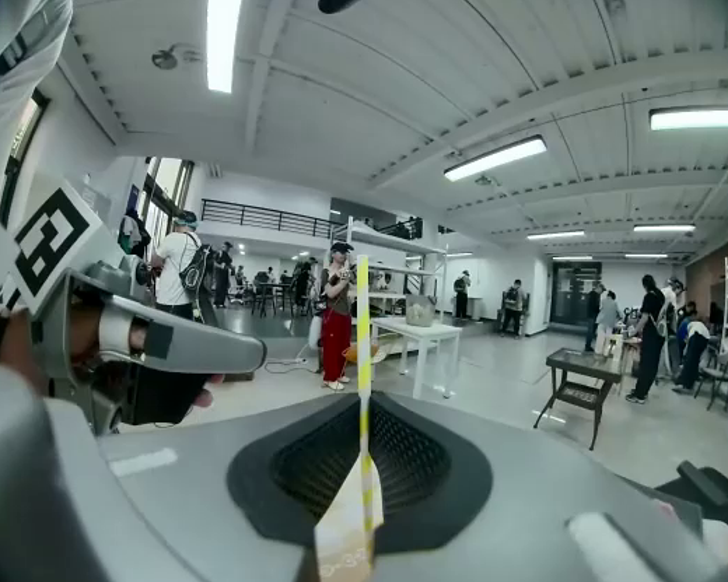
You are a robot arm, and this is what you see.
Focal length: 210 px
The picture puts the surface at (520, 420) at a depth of 1.47 metres.
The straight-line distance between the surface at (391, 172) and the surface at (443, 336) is 2.38 metres.
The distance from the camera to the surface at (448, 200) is 3.76 metres.
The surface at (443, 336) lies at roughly 1.86 metres from the camera.
